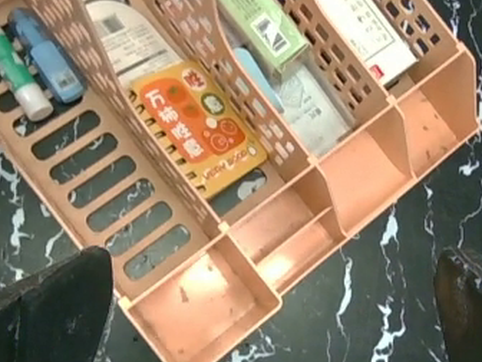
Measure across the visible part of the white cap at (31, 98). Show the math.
Actual span ≈ 2.8 cm
Edges: (23, 85), (44, 118)
Span in pixels = √((44 - 23)² + (118 - 85)²) = 39 px
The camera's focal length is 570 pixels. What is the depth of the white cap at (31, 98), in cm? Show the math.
Distance from the camera = focal length × actual span / span in pixels = 570 × 2.8 / 39 = 40.9 cm
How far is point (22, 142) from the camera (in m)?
0.436
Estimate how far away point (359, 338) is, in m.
0.479
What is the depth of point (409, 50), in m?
0.498
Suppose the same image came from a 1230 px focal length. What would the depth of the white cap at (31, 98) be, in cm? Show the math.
Distance from the camera = focal length × actual span / span in pixels = 1230 × 2.8 / 39 = 88.3 cm
